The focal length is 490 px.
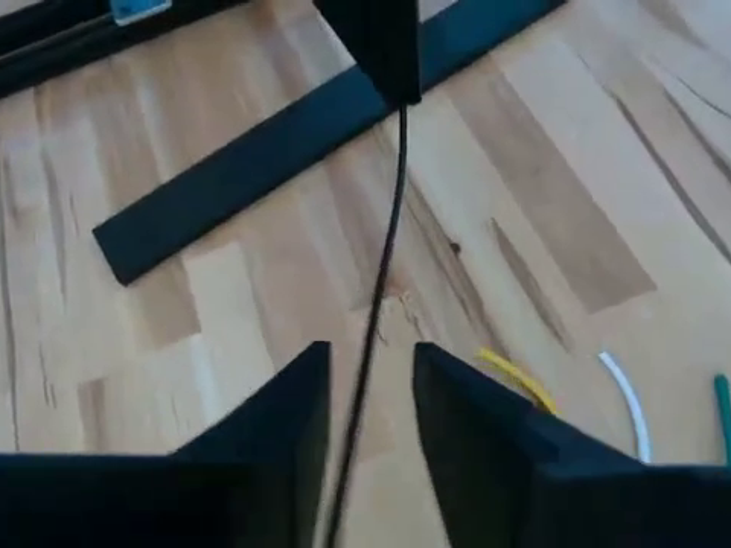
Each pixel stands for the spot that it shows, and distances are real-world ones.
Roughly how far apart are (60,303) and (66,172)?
4.45 inches

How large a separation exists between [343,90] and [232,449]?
0.349 metres

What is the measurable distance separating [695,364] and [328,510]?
0.710 ft

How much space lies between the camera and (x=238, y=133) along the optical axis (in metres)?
0.373

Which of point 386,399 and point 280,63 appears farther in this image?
point 280,63

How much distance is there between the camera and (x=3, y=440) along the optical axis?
291 mm

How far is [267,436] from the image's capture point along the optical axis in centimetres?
6.2

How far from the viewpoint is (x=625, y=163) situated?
33.6cm

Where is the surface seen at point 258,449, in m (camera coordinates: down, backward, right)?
(0.021, -0.059, -0.013)

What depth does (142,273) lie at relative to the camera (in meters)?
0.328

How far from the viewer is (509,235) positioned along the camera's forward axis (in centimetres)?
32.1

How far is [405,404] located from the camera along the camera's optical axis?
0.284 meters

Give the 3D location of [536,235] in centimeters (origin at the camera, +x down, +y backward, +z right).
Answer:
(-2.4, -32.0, 10.7)

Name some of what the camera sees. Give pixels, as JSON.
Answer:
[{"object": "thin dark zip tie", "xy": [387, 261]}]

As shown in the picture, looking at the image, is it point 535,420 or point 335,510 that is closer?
point 535,420

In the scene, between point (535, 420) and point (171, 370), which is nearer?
point (535, 420)

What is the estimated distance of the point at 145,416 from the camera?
29.1 centimetres

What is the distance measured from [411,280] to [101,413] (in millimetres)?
212
